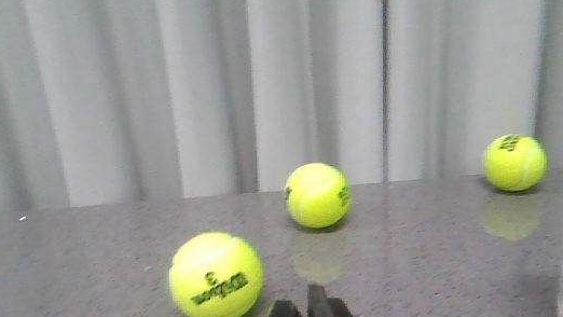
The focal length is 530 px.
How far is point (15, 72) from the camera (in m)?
0.61
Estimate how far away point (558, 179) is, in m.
0.66
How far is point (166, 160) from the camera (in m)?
0.66
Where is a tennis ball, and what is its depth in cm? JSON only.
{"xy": [216, 273], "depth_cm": 37.9}
